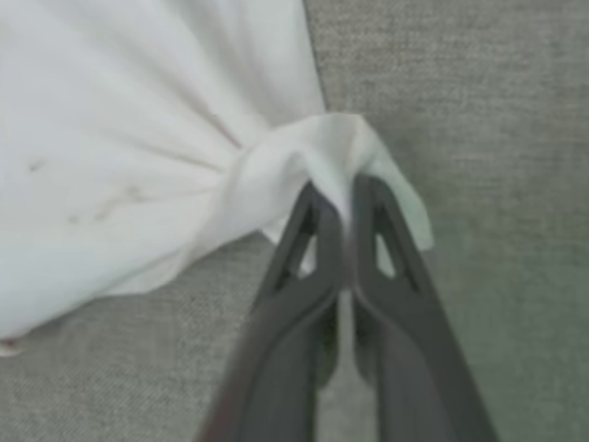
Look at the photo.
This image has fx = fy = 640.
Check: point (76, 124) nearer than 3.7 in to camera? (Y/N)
N
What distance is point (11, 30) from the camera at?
It's 5.6 in away.
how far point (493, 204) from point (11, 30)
Looks like 4.4 in.
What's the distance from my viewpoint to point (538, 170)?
Depth: 4.7 in.
